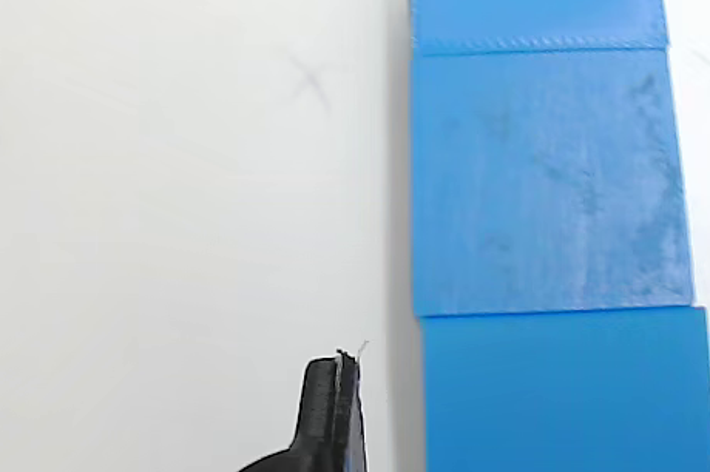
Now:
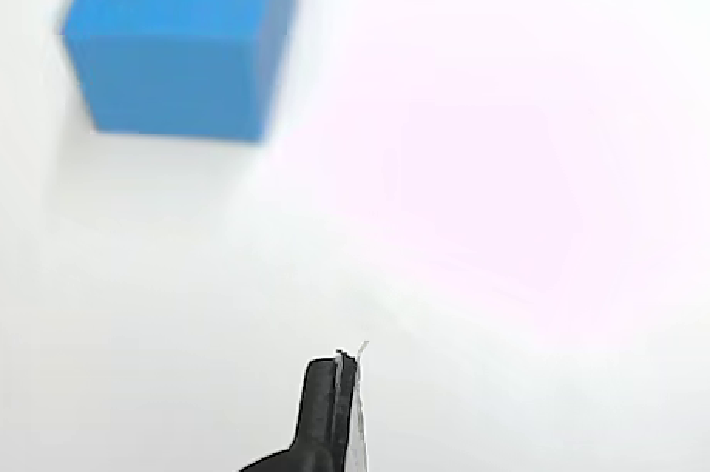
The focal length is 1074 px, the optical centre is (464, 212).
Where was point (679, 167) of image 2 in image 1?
out of view
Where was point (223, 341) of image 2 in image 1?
out of view
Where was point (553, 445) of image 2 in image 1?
out of view
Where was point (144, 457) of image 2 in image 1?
out of view
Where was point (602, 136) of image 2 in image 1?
out of view
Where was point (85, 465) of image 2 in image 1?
out of view
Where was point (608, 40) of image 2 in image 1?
out of view
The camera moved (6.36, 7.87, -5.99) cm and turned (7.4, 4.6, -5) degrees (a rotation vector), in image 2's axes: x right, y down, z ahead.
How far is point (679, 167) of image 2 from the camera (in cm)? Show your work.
Same point in image 1: out of view, so can't triangulate
Depth ≈ 28.9 cm
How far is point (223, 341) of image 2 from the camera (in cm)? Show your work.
Same point in image 1: out of view, so can't triangulate
Depth ≈ 25.6 cm
